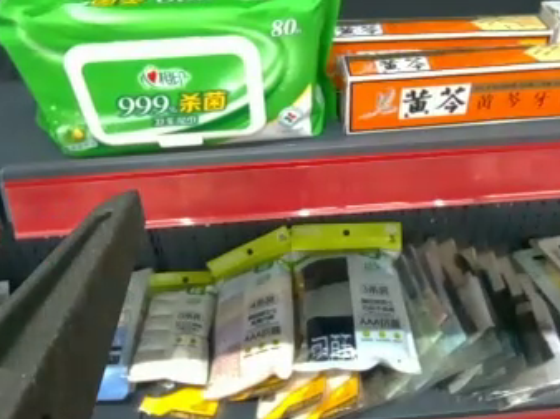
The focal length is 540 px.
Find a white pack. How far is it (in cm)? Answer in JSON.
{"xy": [171, 358], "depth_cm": 68.9}
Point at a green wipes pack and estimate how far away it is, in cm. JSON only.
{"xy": [171, 60], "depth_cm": 33.3}
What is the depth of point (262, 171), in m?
0.39
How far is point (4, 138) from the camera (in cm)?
40.7
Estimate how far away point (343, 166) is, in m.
0.40
